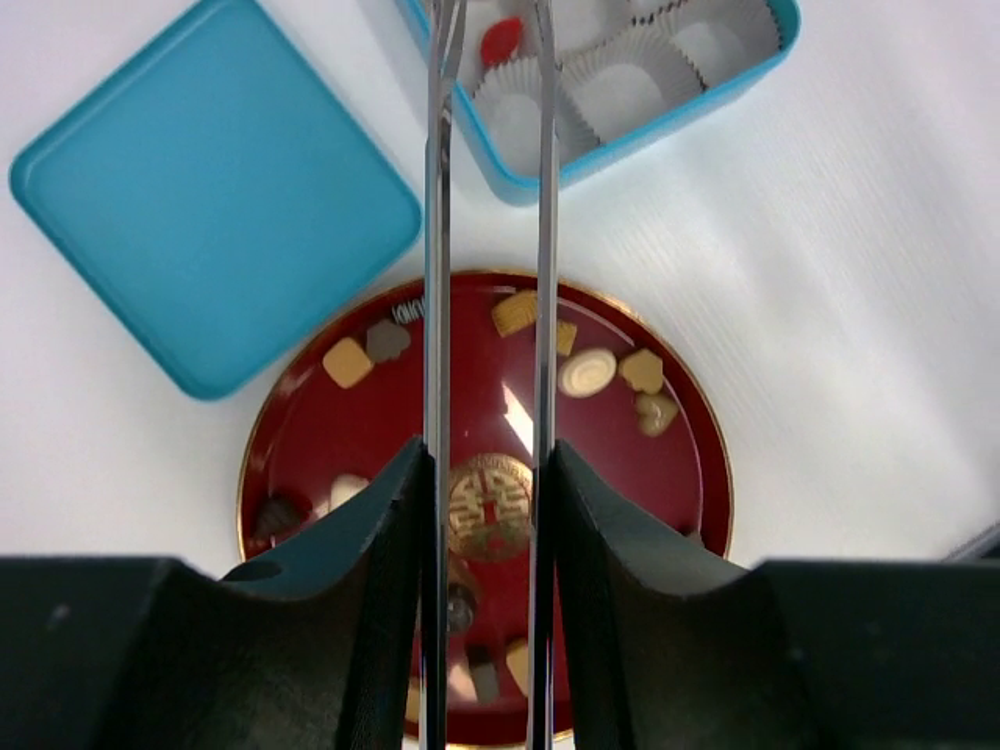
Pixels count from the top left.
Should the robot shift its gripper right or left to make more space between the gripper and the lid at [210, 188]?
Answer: right
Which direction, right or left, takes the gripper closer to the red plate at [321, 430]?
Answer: left
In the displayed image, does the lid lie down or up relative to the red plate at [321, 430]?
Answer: up
